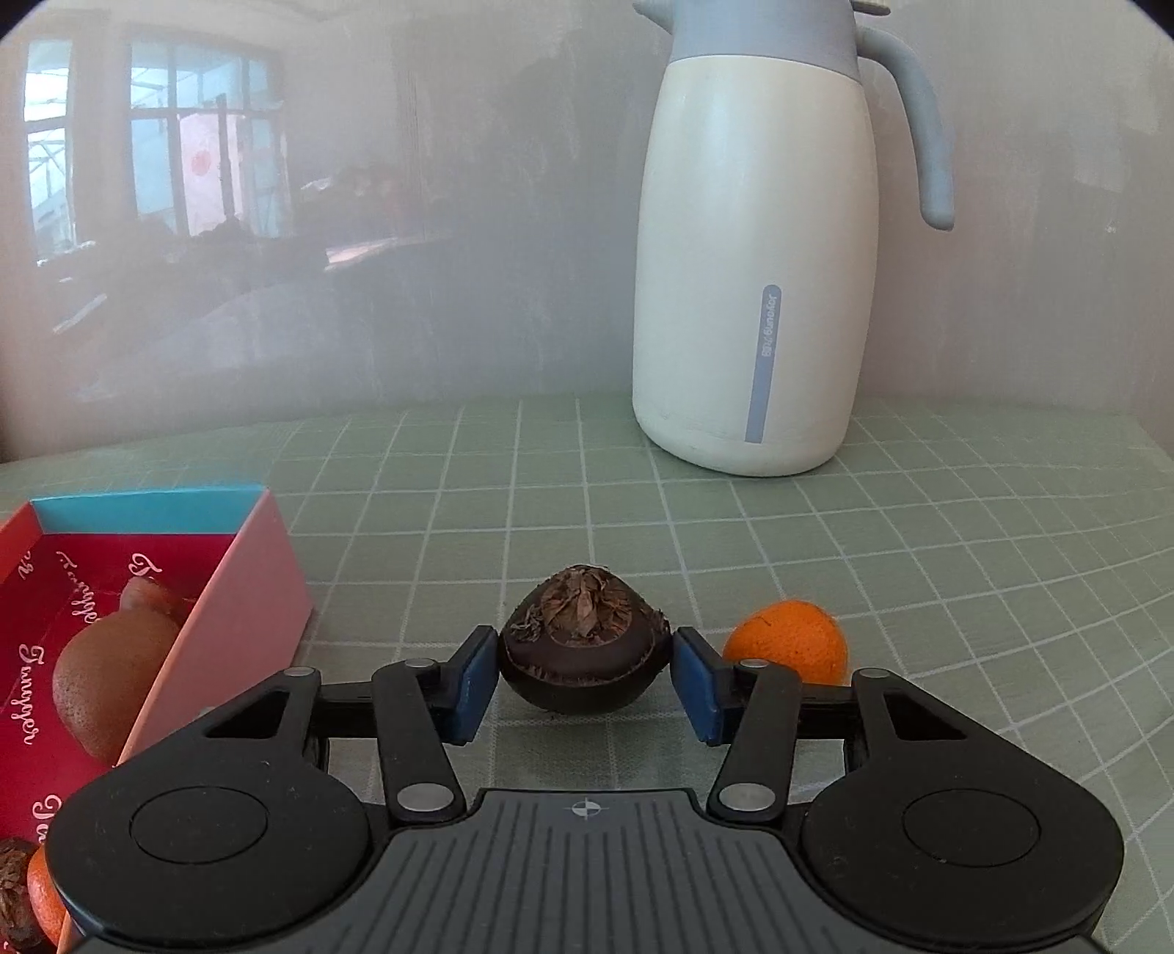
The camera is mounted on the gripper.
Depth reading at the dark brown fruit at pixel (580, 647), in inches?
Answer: 5.1
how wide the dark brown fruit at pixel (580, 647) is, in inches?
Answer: 1.5
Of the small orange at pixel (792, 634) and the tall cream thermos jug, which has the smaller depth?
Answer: small orange
